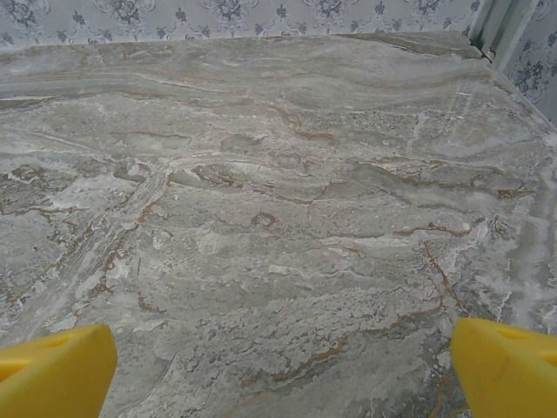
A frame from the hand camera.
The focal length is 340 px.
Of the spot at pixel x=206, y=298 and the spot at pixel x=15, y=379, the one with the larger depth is the spot at pixel x=206, y=298.
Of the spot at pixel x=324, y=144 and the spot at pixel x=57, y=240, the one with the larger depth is the spot at pixel x=324, y=144.
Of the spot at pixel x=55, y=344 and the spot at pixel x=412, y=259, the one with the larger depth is the spot at pixel x=412, y=259.
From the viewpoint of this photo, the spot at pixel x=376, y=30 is 41.3 cm away.
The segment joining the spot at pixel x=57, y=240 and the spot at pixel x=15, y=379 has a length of 16.2 cm.
